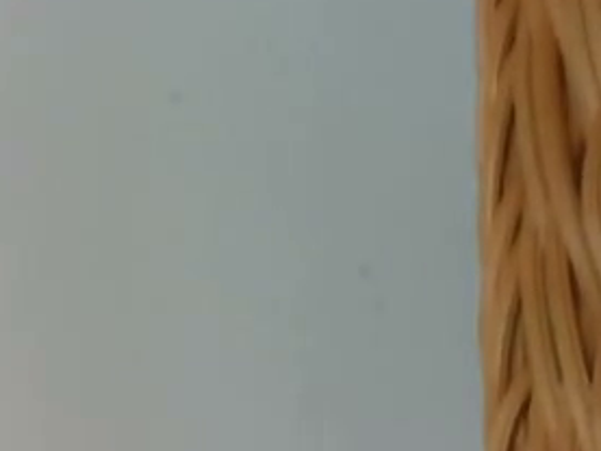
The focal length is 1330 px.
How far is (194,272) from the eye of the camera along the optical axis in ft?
1.050

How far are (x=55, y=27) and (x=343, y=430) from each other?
0.396 feet

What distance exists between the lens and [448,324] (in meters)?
0.354

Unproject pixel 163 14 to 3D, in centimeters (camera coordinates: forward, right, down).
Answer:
(33.4, -3.4, -5.3)

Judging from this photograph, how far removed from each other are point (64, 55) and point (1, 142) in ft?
0.092

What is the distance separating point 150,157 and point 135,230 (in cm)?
2.0

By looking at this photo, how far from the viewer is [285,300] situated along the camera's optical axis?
0.331 meters

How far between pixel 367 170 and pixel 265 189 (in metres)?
0.032

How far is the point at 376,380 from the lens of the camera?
33.8 centimetres

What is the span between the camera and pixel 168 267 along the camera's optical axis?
317 millimetres

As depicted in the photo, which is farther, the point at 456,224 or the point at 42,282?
the point at 456,224

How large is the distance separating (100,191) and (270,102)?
5.5 cm

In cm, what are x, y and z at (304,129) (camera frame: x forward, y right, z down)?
(34.7, 0.1, -2.5)

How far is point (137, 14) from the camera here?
1.084 feet

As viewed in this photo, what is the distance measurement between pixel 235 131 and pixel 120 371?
0.231 feet

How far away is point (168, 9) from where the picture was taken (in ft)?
1.101

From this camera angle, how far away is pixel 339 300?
13.33 inches

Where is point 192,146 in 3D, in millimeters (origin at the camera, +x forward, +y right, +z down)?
(328, -27, -20)

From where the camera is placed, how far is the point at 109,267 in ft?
1.015
